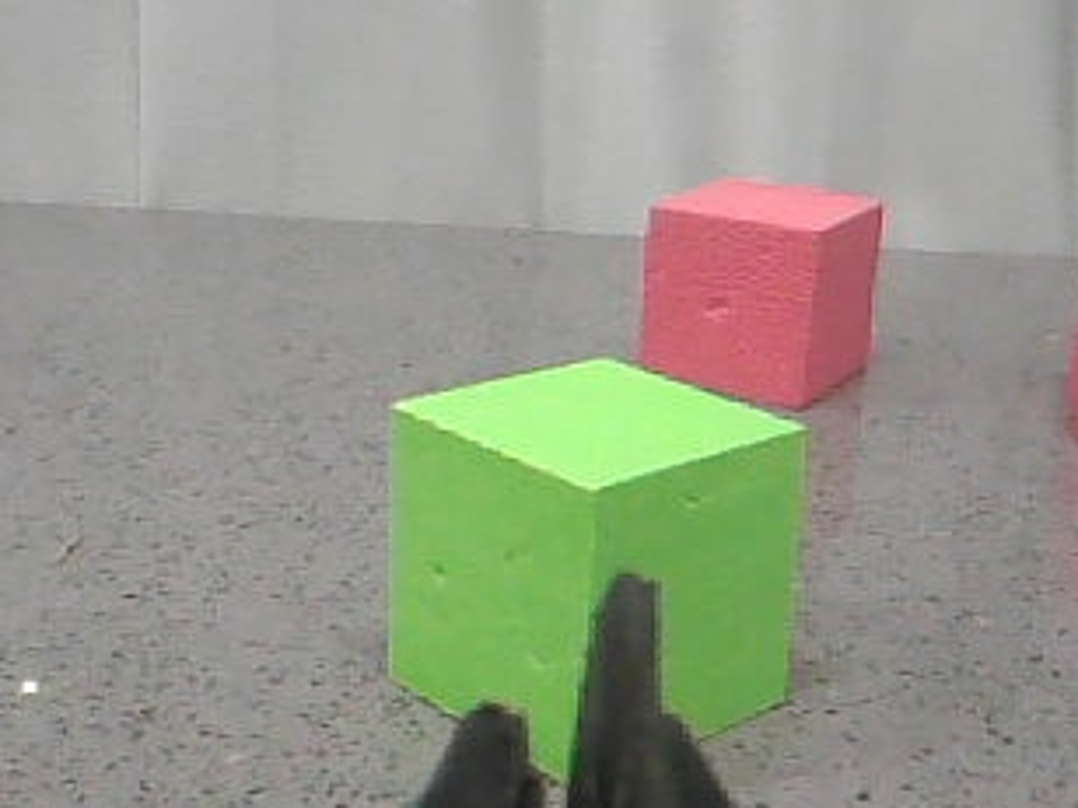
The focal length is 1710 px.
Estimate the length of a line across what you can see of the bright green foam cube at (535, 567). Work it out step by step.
Real span: about 8.3 cm
Edge pixels: (390, 564), (796, 573)
Apparent span = sqrt((796 - 390)^2 + (573 - 564)^2) = 406 px
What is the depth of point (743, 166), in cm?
78.8
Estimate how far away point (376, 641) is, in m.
0.380
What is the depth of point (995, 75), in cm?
76.4
